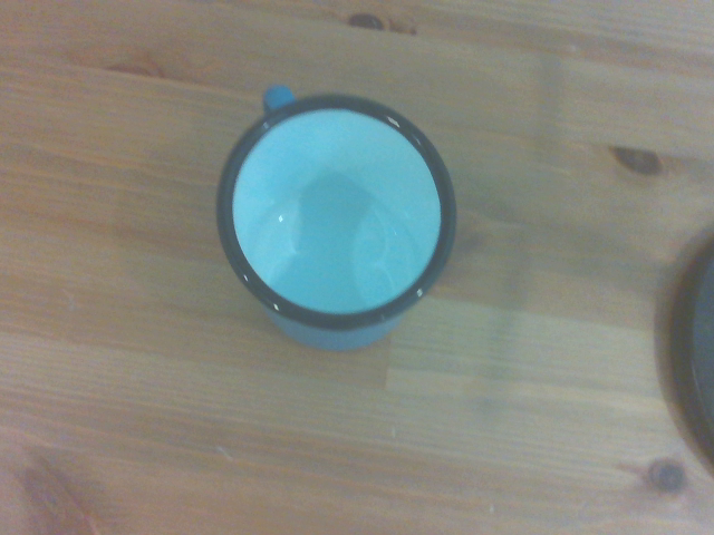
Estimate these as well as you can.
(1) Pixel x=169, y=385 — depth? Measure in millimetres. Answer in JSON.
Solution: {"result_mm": 312}
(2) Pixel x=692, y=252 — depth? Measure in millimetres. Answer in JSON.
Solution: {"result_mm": 341}
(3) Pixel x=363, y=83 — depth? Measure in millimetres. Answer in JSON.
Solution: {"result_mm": 356}
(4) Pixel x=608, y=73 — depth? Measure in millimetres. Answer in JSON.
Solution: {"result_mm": 364}
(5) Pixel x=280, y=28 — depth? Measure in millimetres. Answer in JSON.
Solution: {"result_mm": 362}
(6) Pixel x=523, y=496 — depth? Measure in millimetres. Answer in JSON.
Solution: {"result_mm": 307}
